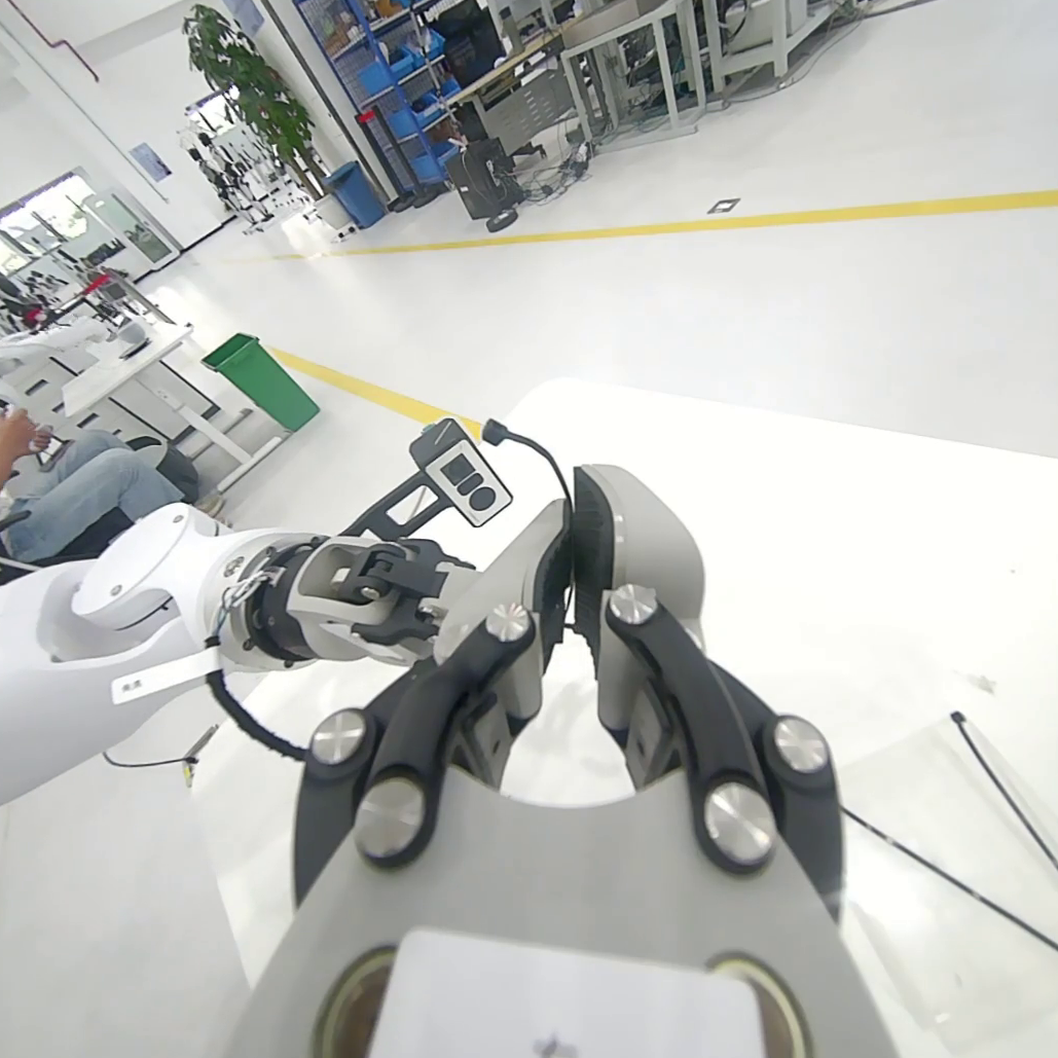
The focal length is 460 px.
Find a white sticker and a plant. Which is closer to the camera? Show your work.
White sticker: at (468, 1002), depth ≈ 4.4 cm
Plant: at (225, 56), depth ≈ 406.8 cm
Depths: 4.4 < 406.8
Answer: white sticker
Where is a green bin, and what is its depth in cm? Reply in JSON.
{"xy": [244, 361], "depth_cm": 223.8}
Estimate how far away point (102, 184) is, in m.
4.60
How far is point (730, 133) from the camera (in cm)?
276.8
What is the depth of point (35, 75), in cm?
408.4
